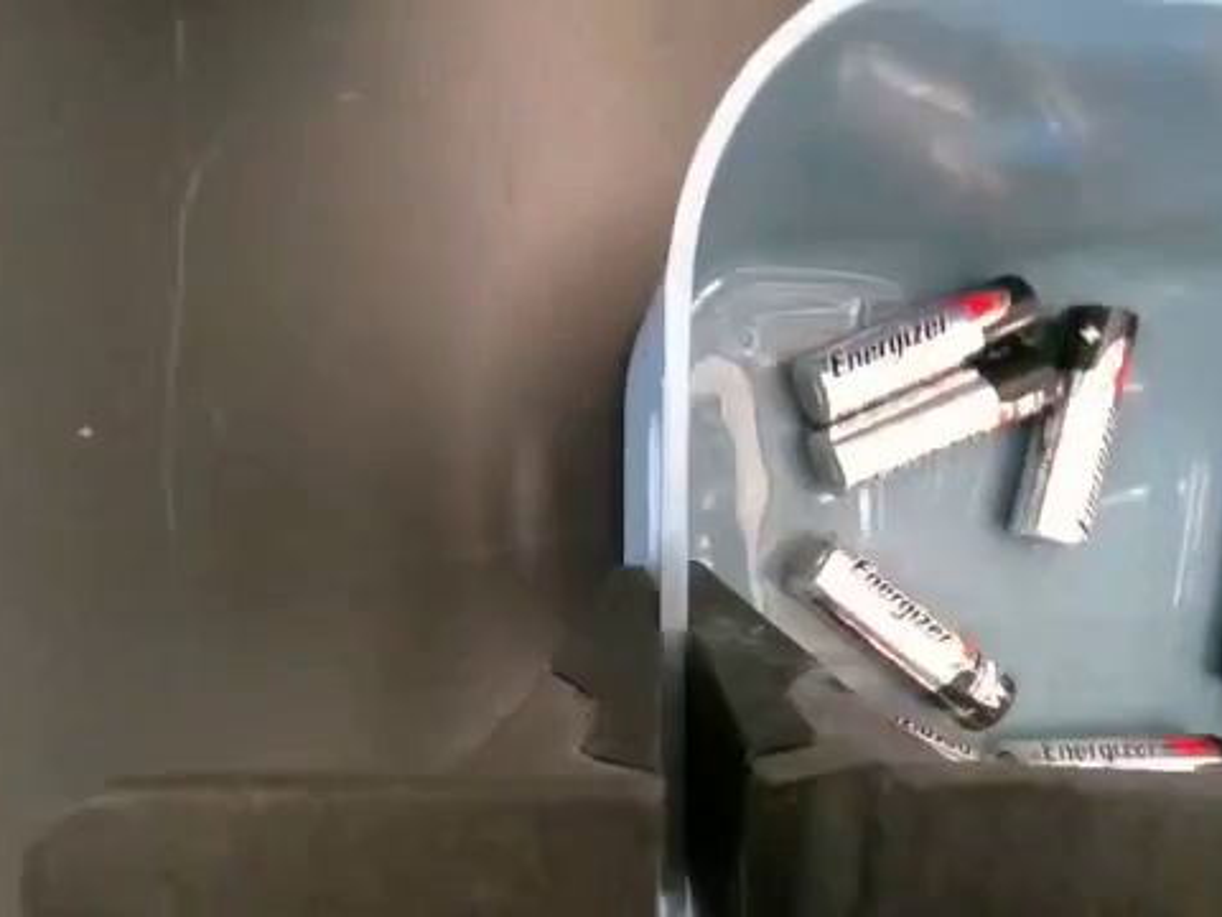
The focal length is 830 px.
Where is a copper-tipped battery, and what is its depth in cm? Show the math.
Location: (978, 398)
Edge pixels: (817, 474), (1052, 363)
Apparent span = sqrt((1052 - 817)**2 + (474 - 363)**2) = 260 px
Actual span ~ 5.4 cm
Depth = focal length * actual span / apparent span = 830 * 5.4 / 260 = 17.2 cm
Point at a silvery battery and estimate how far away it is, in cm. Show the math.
Location: (1070, 447)
Edge pixels: (1047, 538), (1105, 306)
Apparent span = sqrt((1105 - 1047)**2 + (538 - 306)**2) = 239 px
Actual span ~ 5.0 cm
Depth = focal length * actual span / apparent span = 830 * 5.0 / 239 = 17.4 cm
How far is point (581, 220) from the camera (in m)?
0.162
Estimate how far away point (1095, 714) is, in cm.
17.6
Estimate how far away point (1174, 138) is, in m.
0.136
